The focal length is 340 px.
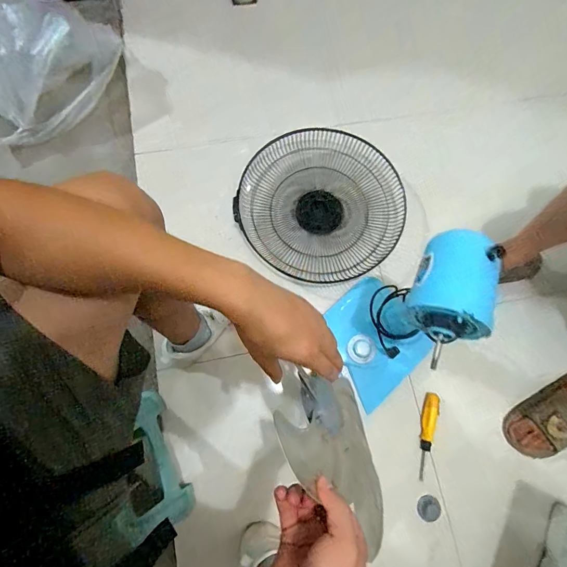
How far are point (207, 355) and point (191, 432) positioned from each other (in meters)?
0.174

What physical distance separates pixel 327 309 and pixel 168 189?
0.584 meters

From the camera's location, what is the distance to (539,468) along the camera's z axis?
0.816 meters

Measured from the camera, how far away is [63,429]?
41.4 cm

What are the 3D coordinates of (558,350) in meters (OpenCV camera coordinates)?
(0.712, 0.173, 0.886)

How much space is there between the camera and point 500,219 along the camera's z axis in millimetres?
1018

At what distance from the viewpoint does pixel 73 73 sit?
0.949 meters

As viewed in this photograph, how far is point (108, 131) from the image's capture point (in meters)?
0.966

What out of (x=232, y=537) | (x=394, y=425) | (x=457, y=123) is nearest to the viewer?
(x=232, y=537)

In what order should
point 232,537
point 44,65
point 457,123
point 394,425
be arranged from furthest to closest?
point 457,123
point 44,65
point 394,425
point 232,537

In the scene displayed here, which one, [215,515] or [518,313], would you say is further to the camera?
[518,313]

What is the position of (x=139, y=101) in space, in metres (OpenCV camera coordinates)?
(-0.432, -0.546, 1.028)

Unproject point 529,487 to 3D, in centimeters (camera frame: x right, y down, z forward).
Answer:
(58.5, 48.5, 81.3)

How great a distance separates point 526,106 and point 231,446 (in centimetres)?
124.4

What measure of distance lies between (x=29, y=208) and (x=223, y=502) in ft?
2.342

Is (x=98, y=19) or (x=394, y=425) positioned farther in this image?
(x=98, y=19)

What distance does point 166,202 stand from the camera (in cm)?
101.5

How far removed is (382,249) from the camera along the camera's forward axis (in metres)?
0.874

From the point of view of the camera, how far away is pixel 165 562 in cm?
48.3

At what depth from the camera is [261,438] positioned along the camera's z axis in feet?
2.560

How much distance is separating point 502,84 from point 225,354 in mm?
1099

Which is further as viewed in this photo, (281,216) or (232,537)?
(281,216)

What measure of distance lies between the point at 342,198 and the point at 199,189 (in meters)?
0.423
